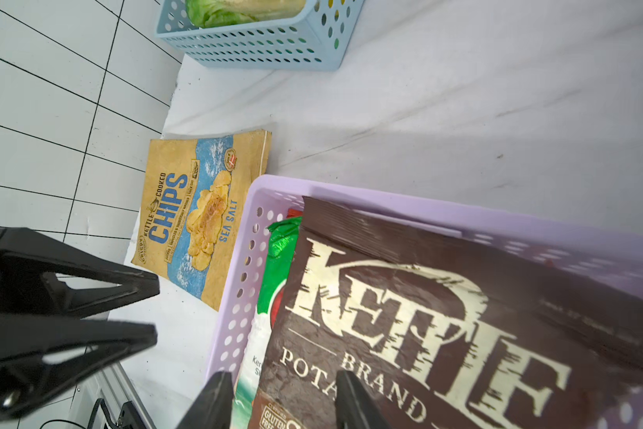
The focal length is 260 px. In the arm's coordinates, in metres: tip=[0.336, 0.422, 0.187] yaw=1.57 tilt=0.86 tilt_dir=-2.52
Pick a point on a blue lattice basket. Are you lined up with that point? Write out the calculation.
Blue lattice basket: pixel (305, 41)
Spot straight below the gripper: (362, 346)
Gap right in the picture: about -0.050 m
Gap up in the picture: about 0.257 m
Picture right, in the arm's axes = (cos(yaw), sin(yaw)) = (cos(1.57), sin(1.57)) = (0.001, 1.000)
Picture up, in the arm's axes = (-sin(yaw), cos(yaw)) = (-1.000, 0.001)
Move = gap right * picture right + gap up * picture up = -0.050 * (0.001, 1.000) + 0.257 * (-1.000, 0.001) = (-0.257, -0.050) m
Target = tip + move = (0.336, 0.422) + (-0.257, -0.050) = (0.079, 0.372) m
Distance to move = sqrt((-0.257)^2 + (-0.050)^2) = 0.262 m
Lined up (within 0.02 m)? 0.262 >= 0.02, so no
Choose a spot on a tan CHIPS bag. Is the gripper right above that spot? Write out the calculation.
Tan CHIPS bag: pixel (200, 175)
Spot straight below the gripper: (362, 346)
Gap right in the picture: about -0.252 m
Gap up in the picture: about 0.188 m
Picture right, in the arm's axes = (cos(yaw), sin(yaw)) = (cos(1.57), sin(1.57)) = (0.001, 1.000)
Picture up, in the arm's axes = (-sin(yaw), cos(yaw)) = (-1.000, 0.001)
Move = gap right * picture right + gap up * picture up = -0.252 * (0.001, 1.000) + 0.188 * (-1.000, 0.001) = (-0.188, -0.252) m
Target = tip + move = (0.336, 0.422) + (-0.188, -0.252) = (0.148, 0.170) m
Distance to move = sqrt((-0.188)^2 + (-0.252)^2) = 0.314 m
Lined up (within 0.02 m)? 0.314 >= 0.02, so no
